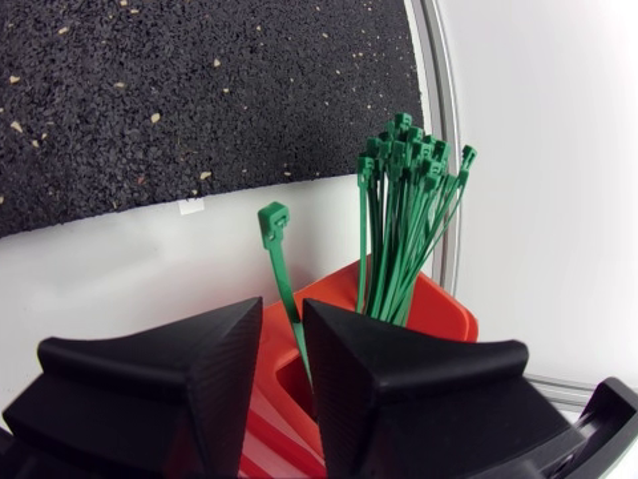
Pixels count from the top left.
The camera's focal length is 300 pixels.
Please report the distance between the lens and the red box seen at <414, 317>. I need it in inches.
Somewhere near 7.9 inches.

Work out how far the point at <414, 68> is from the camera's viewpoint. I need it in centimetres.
Its depth is about 32.6 centimetres.

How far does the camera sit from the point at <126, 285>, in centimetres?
12.3 centimetres from the camera.

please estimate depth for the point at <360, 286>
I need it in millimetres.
152 millimetres or so.

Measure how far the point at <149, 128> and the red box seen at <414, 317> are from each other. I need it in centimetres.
approx 19.7 centimetres

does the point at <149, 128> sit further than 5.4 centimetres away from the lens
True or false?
True.

